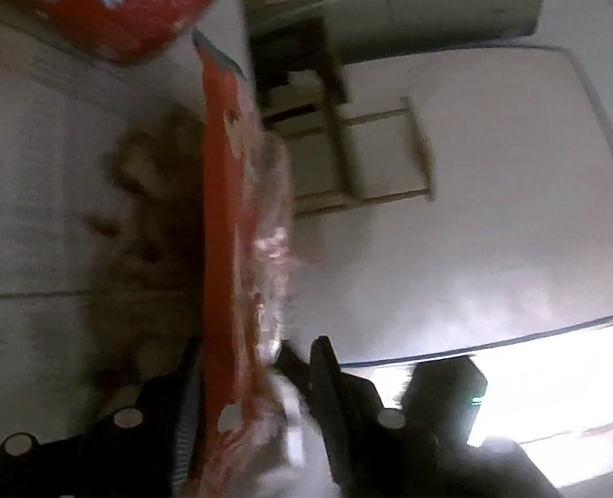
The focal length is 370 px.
(1) Need to know if the point at (x=107, y=36) is further from the camera than the point at (x=564, y=308). True or false?
Solution: false
(2) The point at (x=160, y=353) and the point at (x=428, y=113): which one is nearer to the camera?
Solution: The point at (x=160, y=353) is closer.
(3) How far do you reckon the point at (x=428, y=113) is from the point at (x=564, y=310)?
Solution: Just about 1.08 m.
(4) How far is the point at (x=194, y=0) from where the picture was taken?
Solution: The point at (x=194, y=0) sits about 0.11 m away.
(5) how far away is the point at (x=550, y=204) from the camera in this shot
Solution: Its depth is about 1.40 m.
(6) Estimate depth: the point at (x=564, y=310).
Solution: The depth is 1.34 m.
